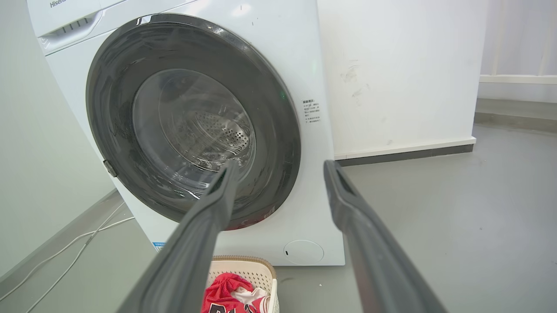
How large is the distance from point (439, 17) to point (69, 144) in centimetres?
178.8

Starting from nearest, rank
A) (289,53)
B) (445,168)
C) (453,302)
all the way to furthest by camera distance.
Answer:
(289,53) < (453,302) < (445,168)

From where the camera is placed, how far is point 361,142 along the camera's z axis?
1.057 m

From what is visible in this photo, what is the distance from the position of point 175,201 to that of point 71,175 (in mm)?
970

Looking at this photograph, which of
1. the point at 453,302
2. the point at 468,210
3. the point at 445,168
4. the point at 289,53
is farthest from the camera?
the point at 445,168

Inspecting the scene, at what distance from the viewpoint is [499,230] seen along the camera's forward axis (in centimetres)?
61.7

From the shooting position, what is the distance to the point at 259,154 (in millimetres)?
458

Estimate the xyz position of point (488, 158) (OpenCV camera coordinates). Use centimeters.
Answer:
(93.9, 2.3, 91.8)

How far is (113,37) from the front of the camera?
37.7cm

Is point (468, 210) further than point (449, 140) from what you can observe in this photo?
No

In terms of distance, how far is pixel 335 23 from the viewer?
2.781ft

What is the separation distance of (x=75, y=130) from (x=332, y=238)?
139.3cm

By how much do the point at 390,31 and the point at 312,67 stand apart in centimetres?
67.1

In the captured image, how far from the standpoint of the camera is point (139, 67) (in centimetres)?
41.4

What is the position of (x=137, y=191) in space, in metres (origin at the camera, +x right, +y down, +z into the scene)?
(-0.359, 0.098, 0.548)

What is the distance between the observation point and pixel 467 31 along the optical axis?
783 millimetres

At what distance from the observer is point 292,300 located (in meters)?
0.587

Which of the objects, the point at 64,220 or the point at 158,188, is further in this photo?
the point at 64,220

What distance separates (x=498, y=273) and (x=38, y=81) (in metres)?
1.896

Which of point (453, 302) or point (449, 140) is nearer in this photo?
point (453, 302)

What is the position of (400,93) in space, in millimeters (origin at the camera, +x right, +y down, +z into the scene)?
(536, -261, 926)

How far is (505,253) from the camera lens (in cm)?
55.4

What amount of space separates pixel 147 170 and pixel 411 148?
109.0cm
